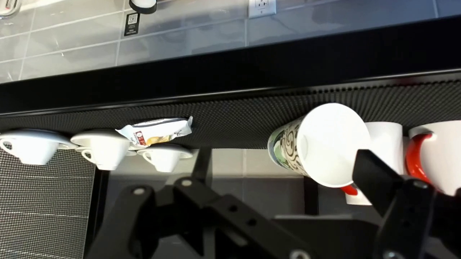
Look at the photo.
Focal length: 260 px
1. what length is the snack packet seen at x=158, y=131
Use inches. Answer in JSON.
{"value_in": 3.4}
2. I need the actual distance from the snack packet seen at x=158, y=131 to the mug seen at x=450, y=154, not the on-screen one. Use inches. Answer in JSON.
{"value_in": 14.7}
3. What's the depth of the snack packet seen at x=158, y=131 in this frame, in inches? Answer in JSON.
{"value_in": 13.9}
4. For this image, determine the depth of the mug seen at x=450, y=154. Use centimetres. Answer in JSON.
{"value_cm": 33.1}
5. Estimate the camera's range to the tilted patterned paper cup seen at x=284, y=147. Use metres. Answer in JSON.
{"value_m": 0.307}
